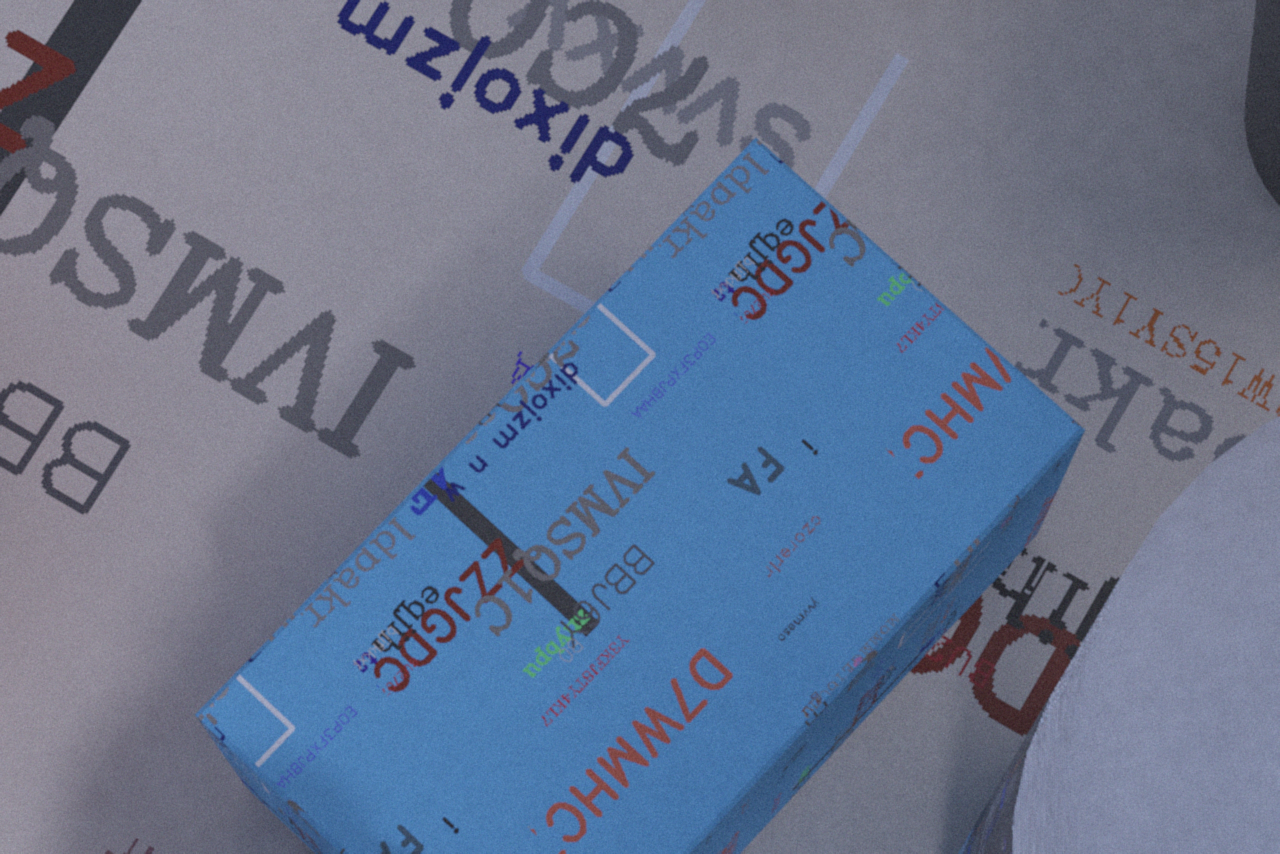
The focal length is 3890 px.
Can you estimate how far the point at column 145, row 107 is from the point at column 877, row 815? In inches, please. 6.9
Compare the depth of the point at column 145, row 107 and the point at column 523, row 610. Which is farther? point at column 145, row 107
Distance of the box at pixel column 660, row 557 from the lens? In inches, please. 22.5
Give me the depth of the point at column 622, row 351. In inches, please. 22.8
How far is the box at pixel column 660, row 557 to the point at column 523, row 610? In inches, please. 0.9
How far apart, point to point, are the point at column 622, row 351 and the point at column 877, row 357? In inches, please. 1.5
What's the range from the camera to the point at column 877, row 357? In inches, please. 22.8
